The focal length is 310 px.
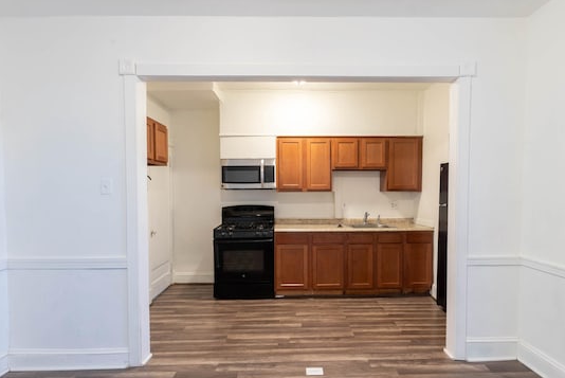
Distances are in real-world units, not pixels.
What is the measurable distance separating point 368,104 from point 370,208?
1455 mm

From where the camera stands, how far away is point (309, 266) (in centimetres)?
383

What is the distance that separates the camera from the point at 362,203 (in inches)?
174

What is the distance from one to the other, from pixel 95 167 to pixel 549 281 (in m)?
3.37

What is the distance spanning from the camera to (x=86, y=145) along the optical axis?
236cm

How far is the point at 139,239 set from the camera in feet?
7.75

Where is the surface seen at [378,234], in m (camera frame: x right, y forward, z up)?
(1.21, 3.79, -0.57)

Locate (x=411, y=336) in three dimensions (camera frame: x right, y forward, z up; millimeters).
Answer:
(1179, 2722, -1347)

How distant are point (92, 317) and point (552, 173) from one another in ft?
11.4

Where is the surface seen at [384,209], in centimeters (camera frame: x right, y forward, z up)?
(149, 440, -30)

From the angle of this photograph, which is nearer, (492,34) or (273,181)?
(492,34)

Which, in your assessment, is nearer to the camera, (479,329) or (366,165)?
(479,329)

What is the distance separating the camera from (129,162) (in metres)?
2.34

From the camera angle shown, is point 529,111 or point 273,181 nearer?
point 529,111

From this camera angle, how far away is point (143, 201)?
2.45 meters

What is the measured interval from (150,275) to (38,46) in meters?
2.53

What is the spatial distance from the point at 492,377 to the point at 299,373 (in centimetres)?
137

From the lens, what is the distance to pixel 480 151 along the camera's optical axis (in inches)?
90.9

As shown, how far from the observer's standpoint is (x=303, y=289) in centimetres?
383

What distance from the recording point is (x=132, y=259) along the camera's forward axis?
2345mm

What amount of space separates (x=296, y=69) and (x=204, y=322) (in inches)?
101
